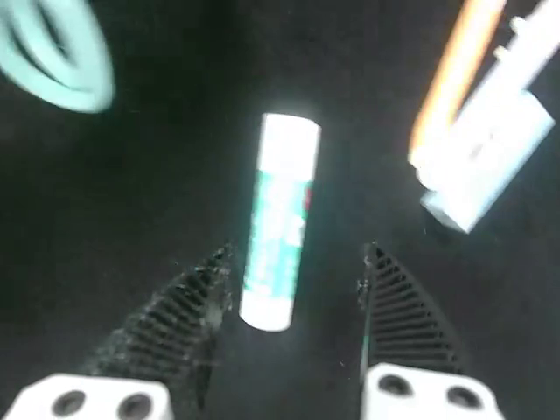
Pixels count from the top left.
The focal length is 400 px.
**Question:** Need depth of pixel column 338, row 365 from the camera. I need it in centimeters.
**Answer:** 18.4 cm.

**Question:** what is distance of pixel column 241, row 324 to the camera
I need it in centimeters.
**Answer:** 17.5 cm.

**Question:** How far is pixel column 417, row 364 away from pixel column 430, row 207 in centimeters?
**Answer:** 10.4 cm.

**Question:** If you measured straight from pixel column 338, row 365 to pixel column 220, row 208 with a ruler, what would you get in centimeters?
**Answer:** 9.1 cm.

